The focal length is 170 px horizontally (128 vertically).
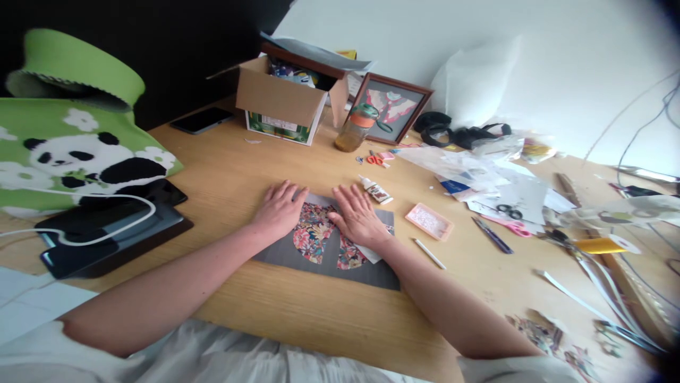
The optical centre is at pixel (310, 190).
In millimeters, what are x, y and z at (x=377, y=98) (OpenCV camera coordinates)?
(213, -387, 527)

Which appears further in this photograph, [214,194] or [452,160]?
[452,160]

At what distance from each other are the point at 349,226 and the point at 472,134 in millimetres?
836

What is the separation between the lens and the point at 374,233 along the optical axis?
30.1 centimetres

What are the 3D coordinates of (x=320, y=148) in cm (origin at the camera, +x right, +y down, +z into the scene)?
(3.0, -16.8, 50.5)

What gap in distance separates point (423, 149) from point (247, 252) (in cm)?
71.9

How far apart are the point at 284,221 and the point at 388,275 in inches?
8.77

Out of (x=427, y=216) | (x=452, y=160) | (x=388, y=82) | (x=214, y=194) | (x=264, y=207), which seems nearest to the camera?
(x=264, y=207)

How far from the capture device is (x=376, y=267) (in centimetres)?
29.8

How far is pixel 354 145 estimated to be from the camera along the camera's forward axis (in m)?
0.50

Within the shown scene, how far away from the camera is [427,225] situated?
39.2cm

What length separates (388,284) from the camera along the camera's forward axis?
283 millimetres

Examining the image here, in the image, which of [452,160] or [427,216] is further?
[452,160]

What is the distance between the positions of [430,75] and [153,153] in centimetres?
111.7

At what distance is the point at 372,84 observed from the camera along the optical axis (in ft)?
1.66

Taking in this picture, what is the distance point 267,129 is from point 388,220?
1.465 feet

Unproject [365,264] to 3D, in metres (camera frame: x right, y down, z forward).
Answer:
(0.098, 0.176, 0.297)

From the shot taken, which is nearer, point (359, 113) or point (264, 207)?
point (264, 207)

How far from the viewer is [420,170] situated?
53.6 centimetres

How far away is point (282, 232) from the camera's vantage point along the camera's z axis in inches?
10.78

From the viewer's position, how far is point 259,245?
250 mm

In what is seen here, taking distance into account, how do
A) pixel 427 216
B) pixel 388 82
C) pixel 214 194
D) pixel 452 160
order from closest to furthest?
pixel 214 194
pixel 427 216
pixel 388 82
pixel 452 160

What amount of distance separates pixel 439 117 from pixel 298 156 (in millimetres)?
773
